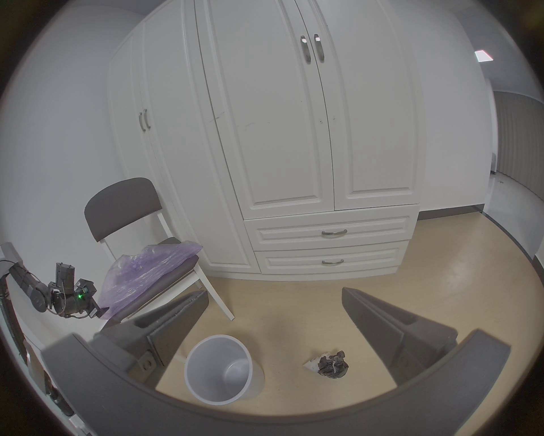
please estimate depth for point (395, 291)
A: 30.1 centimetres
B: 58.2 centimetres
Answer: B
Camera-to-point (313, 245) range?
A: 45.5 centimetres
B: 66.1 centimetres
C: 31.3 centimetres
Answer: B
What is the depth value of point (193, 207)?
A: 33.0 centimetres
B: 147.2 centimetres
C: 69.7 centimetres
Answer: C
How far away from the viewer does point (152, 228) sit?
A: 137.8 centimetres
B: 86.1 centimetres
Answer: B
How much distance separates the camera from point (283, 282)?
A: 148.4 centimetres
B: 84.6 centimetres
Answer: B
